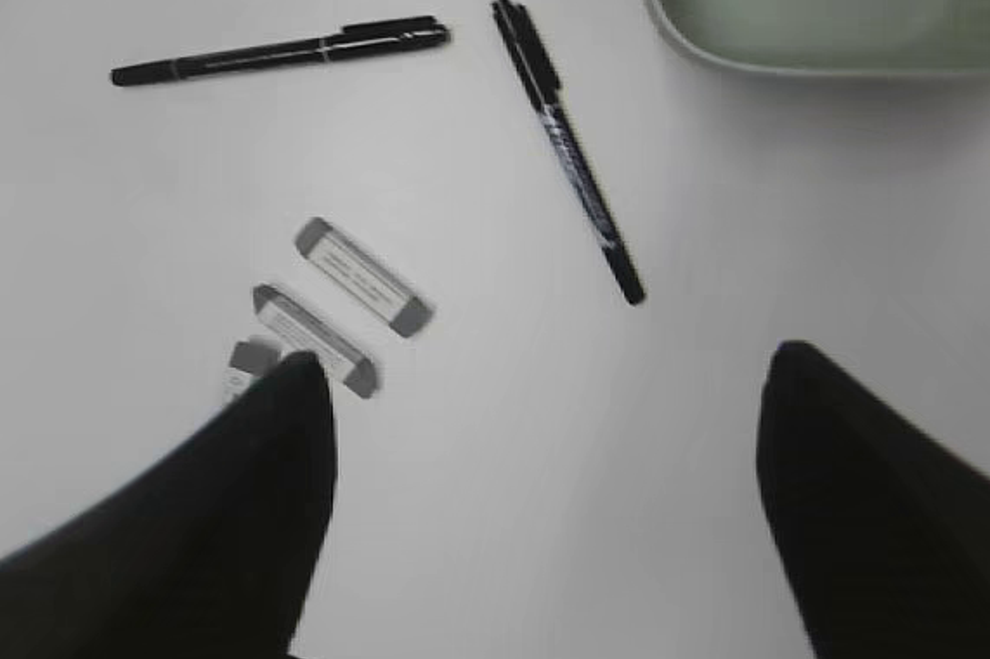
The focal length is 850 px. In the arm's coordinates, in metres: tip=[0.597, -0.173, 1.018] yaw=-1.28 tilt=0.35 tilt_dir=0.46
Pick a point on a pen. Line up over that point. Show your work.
Pen: pixel (541, 80)
Where the gripper would land: (574, 246)
Error right in the picture ~ -0.014 m
Error up in the picture ~ 0.070 m
Picture right, in the arm's axes = (cos(yaw), sin(yaw)) = (cos(-1.28), sin(-1.28)) = (0.287, -0.958)
Picture up, in the arm's axes = (-sin(yaw), cos(yaw)) = (0.958, 0.287)
Move = error right * picture right + error up * picture up = -0.014 * (0.287, -0.958) + 0.070 * (0.958, 0.287) = (0.063, 0.034) m
New position = tip + move = (0.597, -0.173) + (0.063, 0.034) = (0.660, -0.139) m
Length of the move = sqrt(0.063**2 + 0.034**2) = 0.072 m
Lined up already (within 0.02 m)? 0.072 >= 0.02, so no
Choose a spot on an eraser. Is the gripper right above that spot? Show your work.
Eraser: pixel (340, 259)
Where the gripper would land: (574, 246)
Error right in the picture ~ -0.098 m
Error up in the picture ~ -0.003 m
Picture right, in the arm's axes = (cos(yaw), sin(yaw)) = (cos(-1.28), sin(-1.28)) = (0.287, -0.958)
Picture up, in the arm's axes = (-sin(yaw), cos(yaw)) = (0.958, 0.287)
Move = error right * picture right + error up * picture up = -0.098 * (0.287, -0.958) + (-0.003) * (0.958, 0.287) = (-0.031, 0.093) m
New position = tip + move = (0.597, -0.173) + (-0.031, 0.093) = (0.566, -0.080) m
Length of the move = sqrt((-0.031)**2 + 0.093**2) = 0.098 m
Lined up (within 0.02 m)? 0.098 >= 0.02, so no
